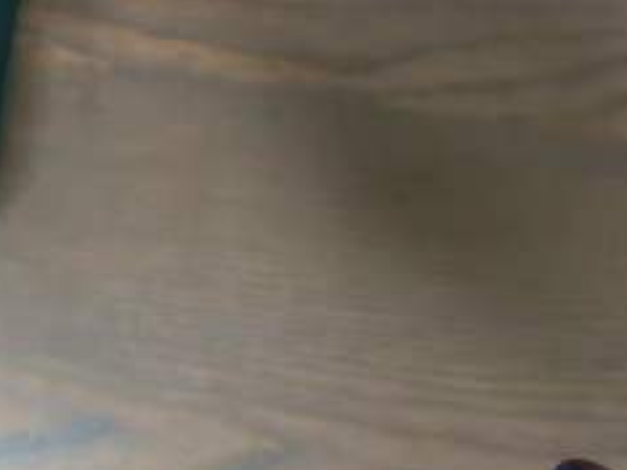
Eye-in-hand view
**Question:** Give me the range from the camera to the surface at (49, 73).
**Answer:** 43.3 cm

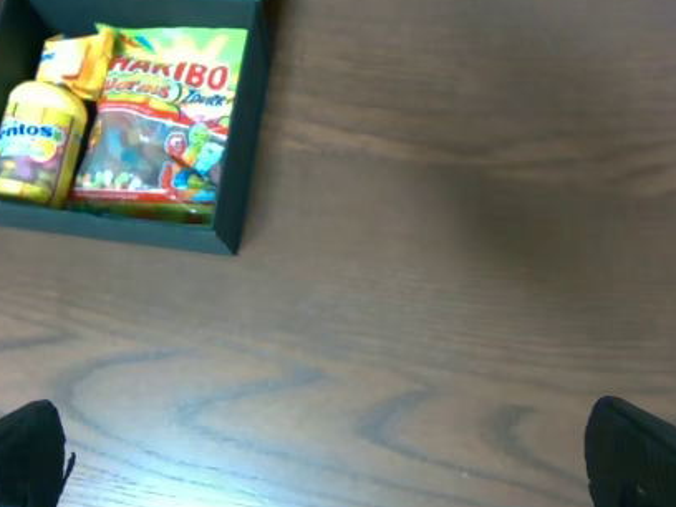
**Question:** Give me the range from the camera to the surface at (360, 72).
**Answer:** 46.9 cm

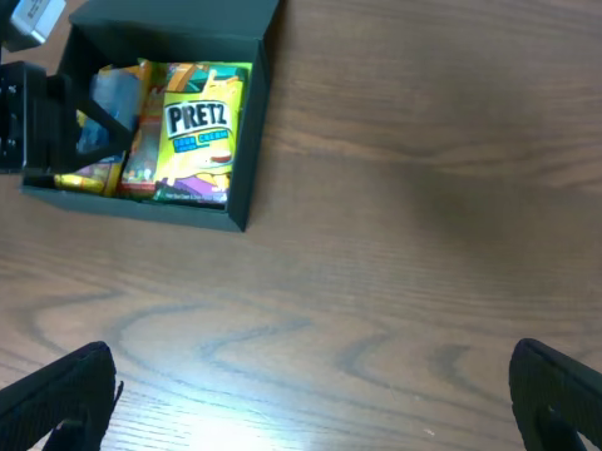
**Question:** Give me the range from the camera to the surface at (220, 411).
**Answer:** 39.5 cm

